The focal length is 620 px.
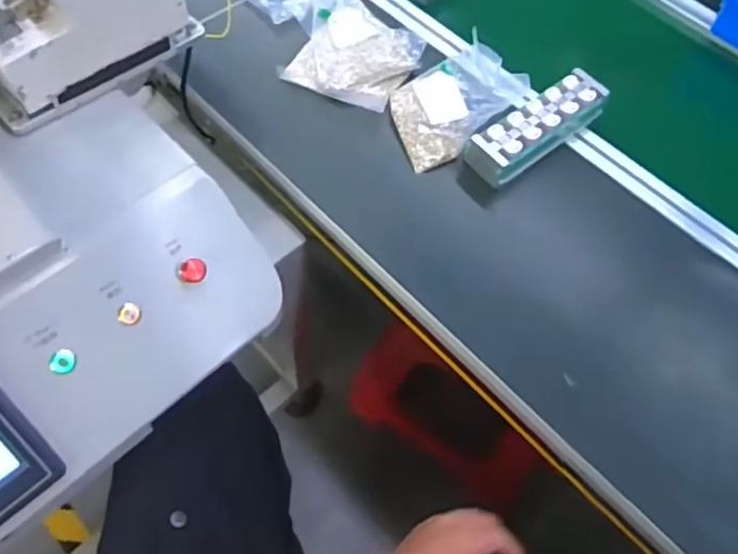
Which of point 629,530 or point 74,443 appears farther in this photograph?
point 629,530

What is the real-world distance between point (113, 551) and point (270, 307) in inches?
11.36

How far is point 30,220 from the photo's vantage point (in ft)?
1.914

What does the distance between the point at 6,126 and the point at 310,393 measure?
894 mm

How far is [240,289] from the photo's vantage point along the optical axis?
664 mm

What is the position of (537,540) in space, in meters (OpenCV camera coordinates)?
(0.277, 0.430, 1.052)

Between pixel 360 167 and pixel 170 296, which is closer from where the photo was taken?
pixel 170 296

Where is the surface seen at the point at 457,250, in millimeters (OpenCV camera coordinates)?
(126, -40, 883)

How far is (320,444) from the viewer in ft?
4.615

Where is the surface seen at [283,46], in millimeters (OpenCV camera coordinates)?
(-120, -325, 847)

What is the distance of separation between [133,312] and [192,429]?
149 millimetres

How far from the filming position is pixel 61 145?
24.64 inches

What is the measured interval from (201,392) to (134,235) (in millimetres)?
191

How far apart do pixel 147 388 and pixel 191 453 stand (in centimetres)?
8.5

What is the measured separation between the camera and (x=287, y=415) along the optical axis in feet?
4.555

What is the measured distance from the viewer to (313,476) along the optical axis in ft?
4.592

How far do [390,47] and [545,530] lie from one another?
0.799 meters

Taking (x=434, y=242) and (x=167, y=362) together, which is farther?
(x=434, y=242)

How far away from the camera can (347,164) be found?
2.991ft

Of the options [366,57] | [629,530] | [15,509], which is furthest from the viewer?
[366,57]

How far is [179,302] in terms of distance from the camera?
637 millimetres

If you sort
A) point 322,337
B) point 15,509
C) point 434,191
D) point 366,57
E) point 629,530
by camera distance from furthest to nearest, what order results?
1. point 322,337
2. point 434,191
3. point 366,57
4. point 629,530
5. point 15,509

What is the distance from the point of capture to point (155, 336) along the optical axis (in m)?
0.631
